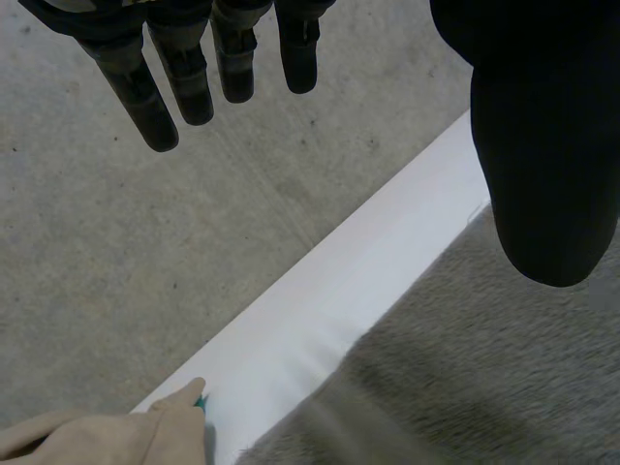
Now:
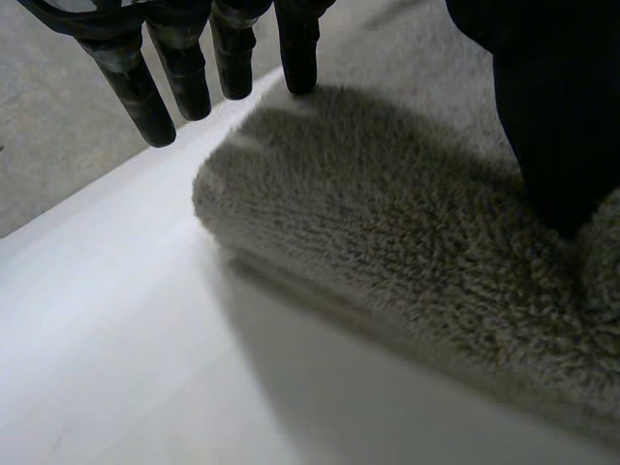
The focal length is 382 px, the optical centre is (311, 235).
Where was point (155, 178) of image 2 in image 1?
[350, 287]
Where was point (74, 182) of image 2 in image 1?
[232, 309]
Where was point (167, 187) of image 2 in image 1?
[382, 291]
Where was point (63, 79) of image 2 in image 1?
[223, 217]
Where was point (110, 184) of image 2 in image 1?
[282, 303]
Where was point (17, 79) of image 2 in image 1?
[190, 224]
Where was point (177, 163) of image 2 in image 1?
[365, 269]
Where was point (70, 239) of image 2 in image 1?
[290, 358]
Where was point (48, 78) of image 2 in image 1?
[212, 218]
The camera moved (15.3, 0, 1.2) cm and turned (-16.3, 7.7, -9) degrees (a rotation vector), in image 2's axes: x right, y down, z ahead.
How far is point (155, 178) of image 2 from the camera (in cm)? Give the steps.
Same point in image 1: (350, 287)
Lens distortion: small
Corrected for the turn = (350, 287) rotated by (16.3, -7.7, 9) degrees = (298, 179)
Disparity in x = 298 − 155 = 143 px
Pixels from centre = 298 − 311 = -13 px
Depth = (focal length × move right − pixels from centre × move ahead) ÷ disparity = (382 × 15.3 − (-13) × 1.2) ÷ 143 = (5844.6 − (-15.6)) ÷ 143 = 5860.2 ÷ 143 = 41.0 cm
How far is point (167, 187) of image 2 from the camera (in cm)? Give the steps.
Same point in image 1: (382, 291)
Lens distortion: small
Corrected for the turn = (382, 291) rotated by (16.3, -7.7, 9) degrees = (329, 188)
Disparity in x = 329 − 167 = 162 px
Pixels from centre = 329 − 311 = 18 px
Depth = (focal length × move right − pixels from centre × move ahead) ÷ disparity = (382 × 15.3 − 18 × 1.2) ÷ 162 = (5844.6 − 21.6) ÷ 162 = 5823 ÷ 162 = 35.9 cm
